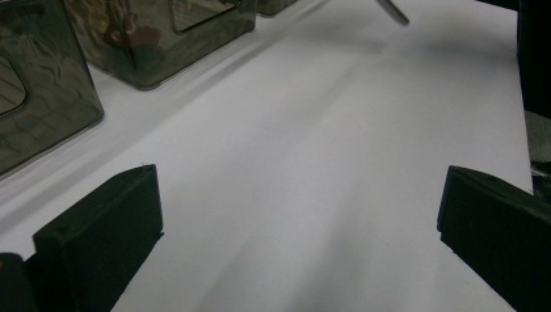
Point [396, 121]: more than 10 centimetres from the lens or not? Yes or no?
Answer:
yes
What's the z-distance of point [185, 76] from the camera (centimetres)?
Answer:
22.7
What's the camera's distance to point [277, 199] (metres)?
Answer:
0.160
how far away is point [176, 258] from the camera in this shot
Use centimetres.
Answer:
13.1
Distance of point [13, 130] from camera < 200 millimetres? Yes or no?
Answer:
yes
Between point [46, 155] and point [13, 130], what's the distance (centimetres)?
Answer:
2.4
